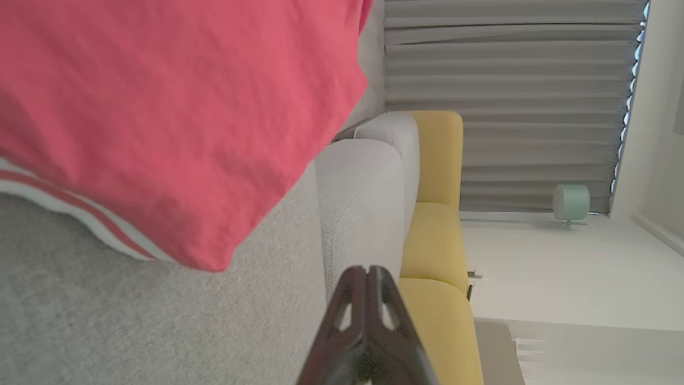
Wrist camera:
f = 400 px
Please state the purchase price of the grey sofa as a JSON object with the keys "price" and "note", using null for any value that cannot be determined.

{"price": null, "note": "The purchase price cannot be determined from the photo."}

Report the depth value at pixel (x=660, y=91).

10.2 feet

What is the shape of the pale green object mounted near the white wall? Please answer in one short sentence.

It is roughly cylindrical.

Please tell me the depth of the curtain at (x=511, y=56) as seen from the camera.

10.9 feet

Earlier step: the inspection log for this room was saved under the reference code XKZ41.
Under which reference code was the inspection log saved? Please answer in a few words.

Reference code XKZ41

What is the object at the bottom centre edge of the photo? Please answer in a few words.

The gripper's jaws

